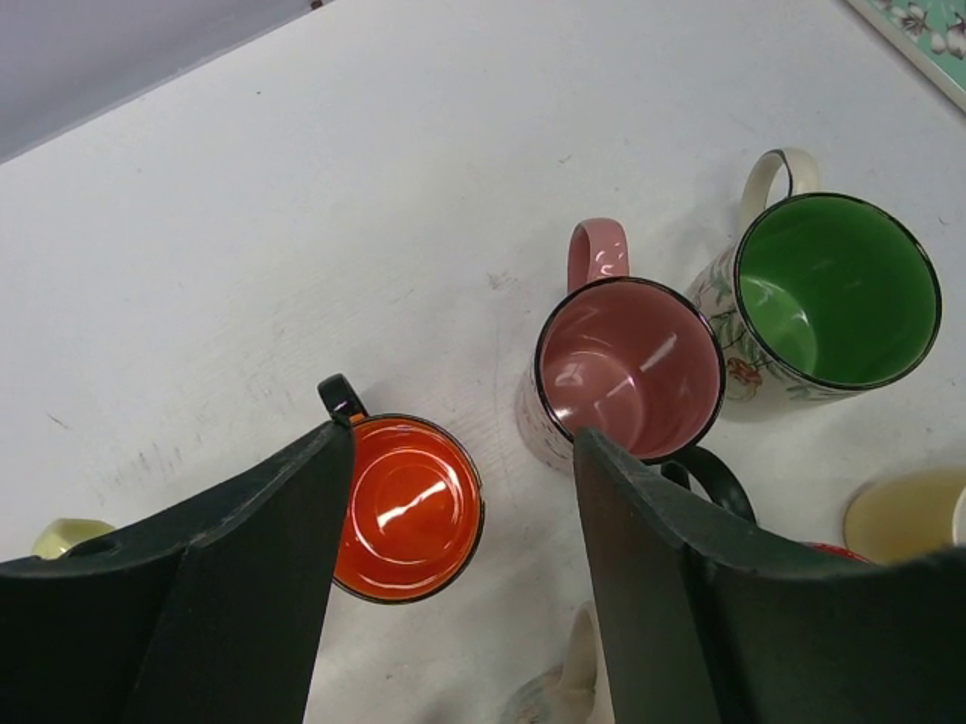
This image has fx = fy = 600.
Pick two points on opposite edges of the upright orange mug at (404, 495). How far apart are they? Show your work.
Real span: about 8.8 cm
Opposite edges: (398, 413), (414, 601)
Apparent span = sqrt((414 - 398)^2 + (601 - 413)^2) = 189 px
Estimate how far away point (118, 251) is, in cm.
39.7
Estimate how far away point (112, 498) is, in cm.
36.1
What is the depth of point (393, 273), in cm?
39.7
